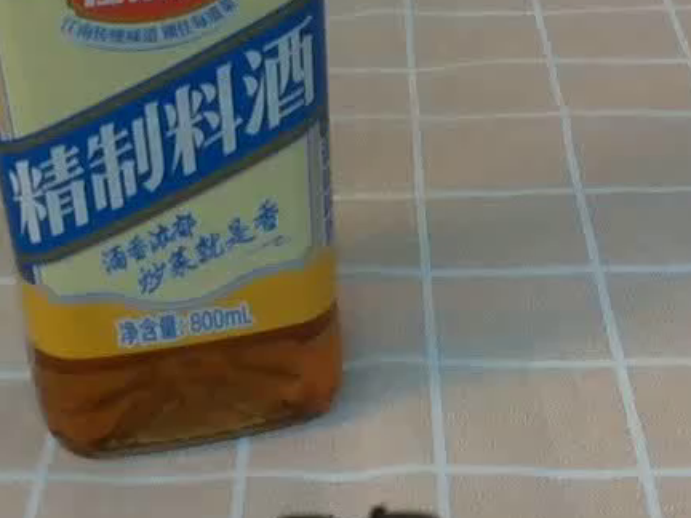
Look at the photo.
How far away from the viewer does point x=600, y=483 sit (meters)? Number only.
0.328
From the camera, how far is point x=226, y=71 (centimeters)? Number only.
28.2
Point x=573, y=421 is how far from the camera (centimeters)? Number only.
34.5
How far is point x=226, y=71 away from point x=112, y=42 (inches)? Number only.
0.9
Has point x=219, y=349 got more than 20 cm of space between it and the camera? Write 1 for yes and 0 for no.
1
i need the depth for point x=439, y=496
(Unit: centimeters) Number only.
32.7
